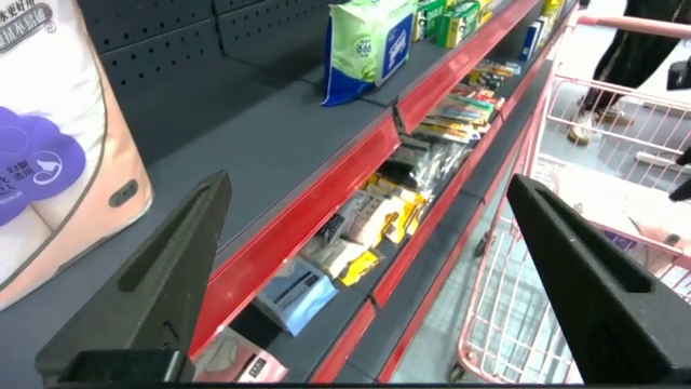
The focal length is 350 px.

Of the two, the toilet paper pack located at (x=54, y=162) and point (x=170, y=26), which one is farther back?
point (x=170, y=26)
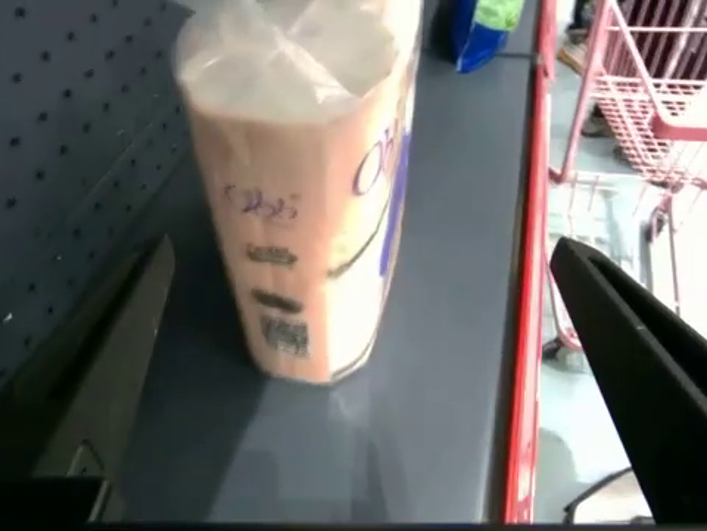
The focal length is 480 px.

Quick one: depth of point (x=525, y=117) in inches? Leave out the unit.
16.9
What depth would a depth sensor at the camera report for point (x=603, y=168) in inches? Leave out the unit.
71.6
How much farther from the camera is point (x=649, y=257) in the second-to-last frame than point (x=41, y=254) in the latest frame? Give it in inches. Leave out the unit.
10.0
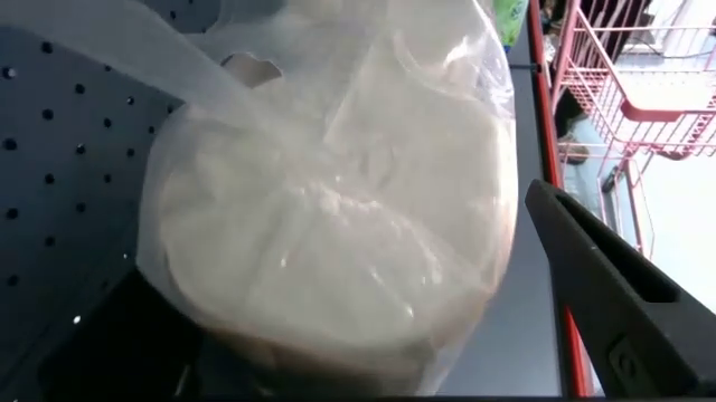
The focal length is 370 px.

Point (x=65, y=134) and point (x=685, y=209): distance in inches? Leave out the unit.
71.3
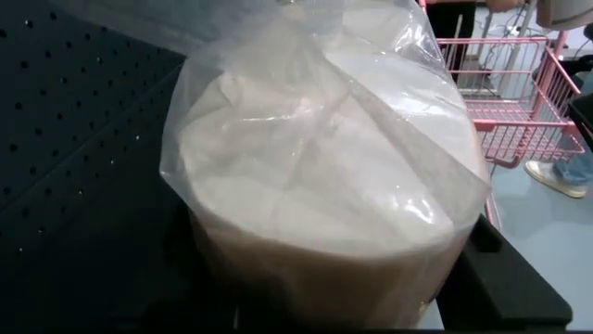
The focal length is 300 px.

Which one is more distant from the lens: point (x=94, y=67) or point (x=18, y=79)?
point (x=94, y=67)
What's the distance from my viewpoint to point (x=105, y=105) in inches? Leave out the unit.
13.7
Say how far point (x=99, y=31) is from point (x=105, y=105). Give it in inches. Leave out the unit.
3.2
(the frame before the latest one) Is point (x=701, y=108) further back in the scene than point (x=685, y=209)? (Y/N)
N
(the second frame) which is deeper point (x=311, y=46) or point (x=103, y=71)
point (x=103, y=71)
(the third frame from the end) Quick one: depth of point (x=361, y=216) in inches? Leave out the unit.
7.0
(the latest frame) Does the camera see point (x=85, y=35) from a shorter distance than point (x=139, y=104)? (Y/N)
Y
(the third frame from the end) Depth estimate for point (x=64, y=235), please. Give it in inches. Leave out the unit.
12.6
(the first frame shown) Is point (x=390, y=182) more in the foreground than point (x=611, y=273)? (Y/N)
N
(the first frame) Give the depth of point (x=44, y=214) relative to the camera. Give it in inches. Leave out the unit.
9.4
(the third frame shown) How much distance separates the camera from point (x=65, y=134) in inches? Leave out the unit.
8.5
